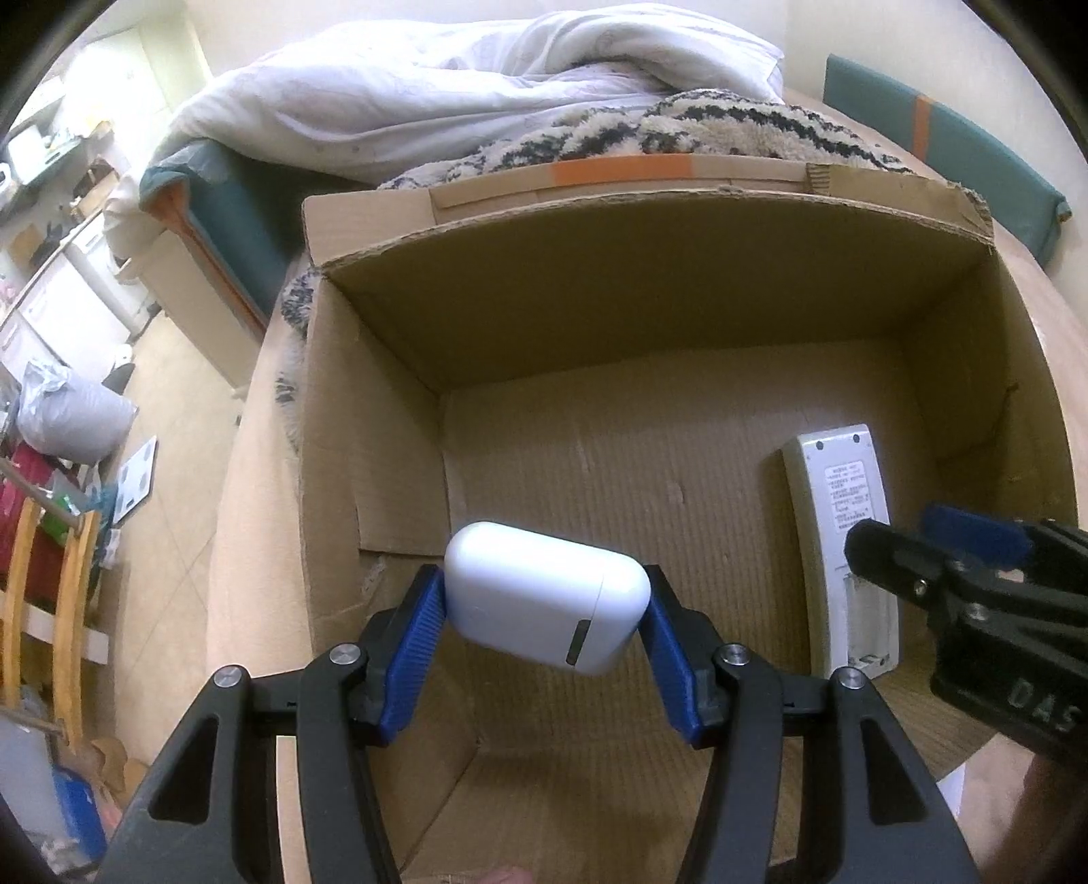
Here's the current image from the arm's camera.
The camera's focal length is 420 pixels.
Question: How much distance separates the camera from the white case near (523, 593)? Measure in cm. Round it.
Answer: ~10 cm

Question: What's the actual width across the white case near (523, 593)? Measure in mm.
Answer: ~50 mm

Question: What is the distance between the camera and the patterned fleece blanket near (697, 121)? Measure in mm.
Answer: ~249 mm

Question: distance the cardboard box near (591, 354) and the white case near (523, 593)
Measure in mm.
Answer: ~119 mm

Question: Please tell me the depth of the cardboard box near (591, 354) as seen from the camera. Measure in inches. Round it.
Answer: ~7 in

